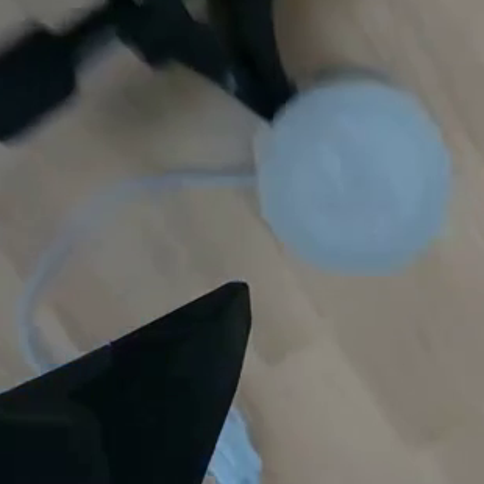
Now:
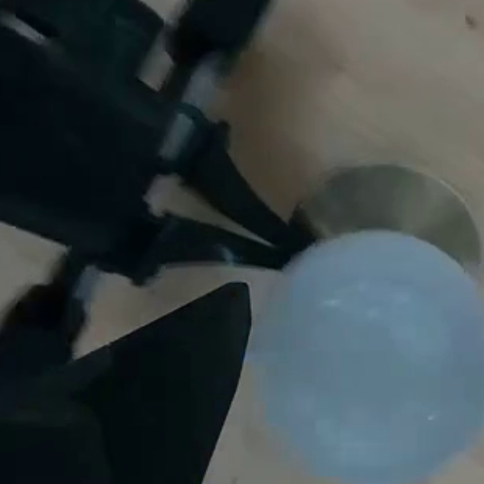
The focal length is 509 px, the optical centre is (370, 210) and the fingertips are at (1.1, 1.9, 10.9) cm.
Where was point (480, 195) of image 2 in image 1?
[444, 144]
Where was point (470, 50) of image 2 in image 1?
out of view
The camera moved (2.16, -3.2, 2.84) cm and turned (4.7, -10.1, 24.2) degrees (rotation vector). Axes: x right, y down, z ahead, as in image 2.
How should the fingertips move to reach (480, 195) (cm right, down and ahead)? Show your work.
In image 1: (444, 144)
Lens distortion: small
Corrected for the turn = (444, 144) rotated by (-4.7, 10.1, -24.2) degrees = (509, 139)
Disparity in y = 139 - 195 = -56 px
Pixels from centre = 139 - 210 = -71 px
Depth = (focal length · move down - pixels from centre · move ahead) / disparity = (509 · (-3.2) - (-71) · 2.84) / (-56) = (-1628.8 - (-201.64)) / (-56) = -1427.16 / (-56) = 25.5 cm
Right of the camera = (x - centre x) · depth / focal length = (480 - 370) · 25.5 / 509 = 5.5 cm
Down from the camera = (y - centre y) · depth / focal length = (195 - 210) · 25.5 / 509 = -0.8 cm
Offset = (right, down, depth) - fingertips = (5.5, -0.8, 25.5) - (1.1, 1.9, 10.9) = (4.4, -2.7, 14.6) cm
Between the fingers? no
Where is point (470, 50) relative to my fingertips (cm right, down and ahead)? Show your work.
In image 1: out of view, so can't triangulate
Depth ≈ 24.7 cm
Right of the camera = (x - centre x) · depth / focal length = (470 - 370) · 24.7 / 509 = 4.9 cm
Down from the camera = (y - centre y) · depth / focal length = (50 - 210) · 24.7 / 509 = -7.8 cm
Offset = (right, down, depth) - fingertips = (4.9, -7.8, 24.7) - (1.1, 1.9, 10.9) = (3.8, -9.7, 13.8) cm
Between the fingers? no
